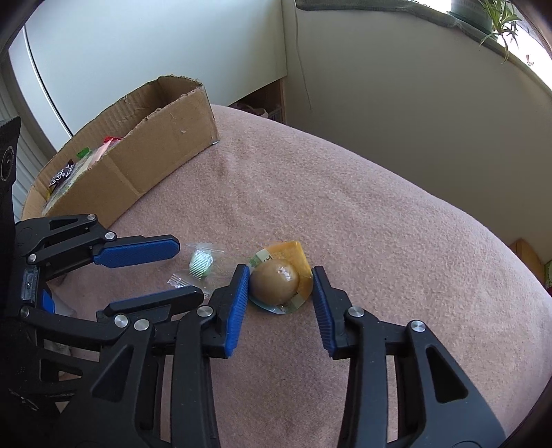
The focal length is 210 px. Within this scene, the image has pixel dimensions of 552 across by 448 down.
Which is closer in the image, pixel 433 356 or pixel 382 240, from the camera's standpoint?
pixel 433 356

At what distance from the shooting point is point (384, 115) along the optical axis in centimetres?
47.3

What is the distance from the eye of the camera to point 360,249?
0.13 m

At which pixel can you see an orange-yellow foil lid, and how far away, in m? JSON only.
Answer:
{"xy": [300, 260], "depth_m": 0.115}

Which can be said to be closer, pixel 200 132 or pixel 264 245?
pixel 264 245

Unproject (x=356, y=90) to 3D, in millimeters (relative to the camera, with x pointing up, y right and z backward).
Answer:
(345, 214, -474)

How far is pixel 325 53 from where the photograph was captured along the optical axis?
0.44 metres

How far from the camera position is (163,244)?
12.1 cm

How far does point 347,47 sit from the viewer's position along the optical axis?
39.2 cm

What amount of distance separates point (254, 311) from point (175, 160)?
0.15m

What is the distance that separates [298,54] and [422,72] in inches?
14.09

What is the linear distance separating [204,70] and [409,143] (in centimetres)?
55.7

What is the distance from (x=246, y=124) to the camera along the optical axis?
0.695 ft

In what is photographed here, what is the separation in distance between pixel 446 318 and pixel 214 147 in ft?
0.80

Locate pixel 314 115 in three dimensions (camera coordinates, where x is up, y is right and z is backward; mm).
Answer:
(332, 123, -633)

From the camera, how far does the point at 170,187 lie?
174mm

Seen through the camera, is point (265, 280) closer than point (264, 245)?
Yes

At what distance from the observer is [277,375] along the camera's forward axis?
0.308 feet
